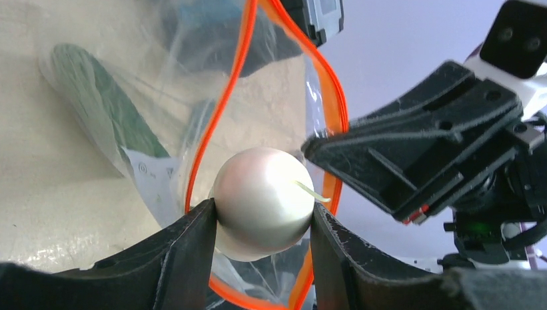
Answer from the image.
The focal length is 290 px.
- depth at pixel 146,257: 7.5 cm
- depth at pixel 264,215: 11.9 cm
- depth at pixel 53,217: 28.1 cm
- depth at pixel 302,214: 12.3 cm
